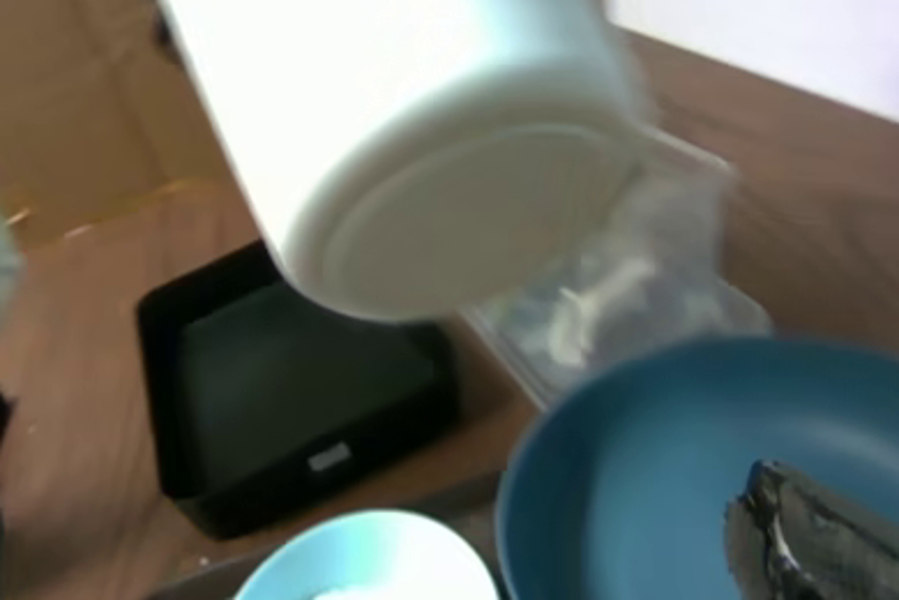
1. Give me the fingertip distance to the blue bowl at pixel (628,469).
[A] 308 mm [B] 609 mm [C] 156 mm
A
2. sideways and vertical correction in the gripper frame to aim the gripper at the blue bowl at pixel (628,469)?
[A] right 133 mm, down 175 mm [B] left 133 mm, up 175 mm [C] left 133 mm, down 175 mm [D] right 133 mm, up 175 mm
A
